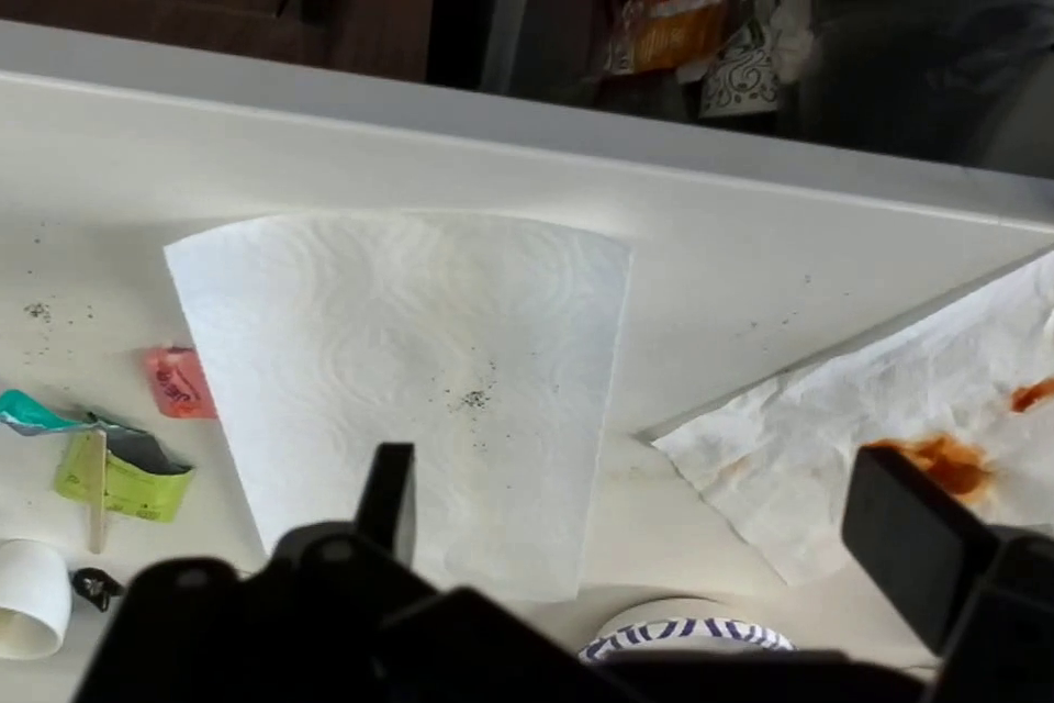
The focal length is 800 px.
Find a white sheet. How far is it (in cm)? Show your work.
Position in the image: (394, 328)
Endpoints: (199, 358), (606, 427)
Apparent span = √((606 - 199)² + (427 - 358)²) = 413 px
True span ≈ 17.9 cm
Distance = focal length × true span / apparent span = 800 × 17.9 / 413 = 34.7 cm
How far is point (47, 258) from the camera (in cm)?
31.7
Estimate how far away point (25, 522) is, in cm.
44.5
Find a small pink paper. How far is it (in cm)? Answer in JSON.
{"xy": [179, 382], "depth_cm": 35.5}
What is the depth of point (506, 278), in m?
0.324
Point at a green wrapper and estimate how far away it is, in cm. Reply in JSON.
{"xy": [131, 476], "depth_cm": 39.5}
